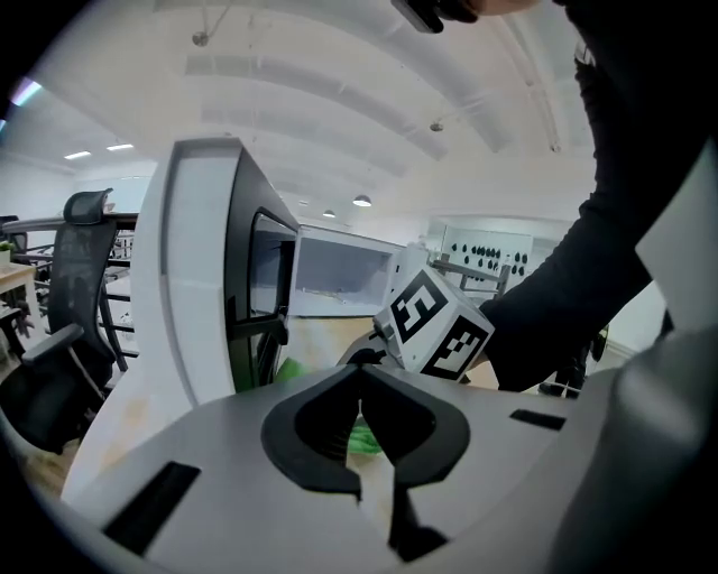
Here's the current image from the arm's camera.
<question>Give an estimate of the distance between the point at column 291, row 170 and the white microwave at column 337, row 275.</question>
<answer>It comes to 5.28 metres.</answer>
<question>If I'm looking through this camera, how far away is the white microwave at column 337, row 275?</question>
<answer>0.65 metres, roughly.</answer>
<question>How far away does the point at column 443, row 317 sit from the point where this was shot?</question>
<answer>Approximately 0.11 metres.</answer>
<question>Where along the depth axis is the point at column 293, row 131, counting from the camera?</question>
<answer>It's about 2.83 metres away.</answer>
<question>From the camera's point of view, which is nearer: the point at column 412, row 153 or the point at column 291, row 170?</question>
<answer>I'd say the point at column 412, row 153.</answer>
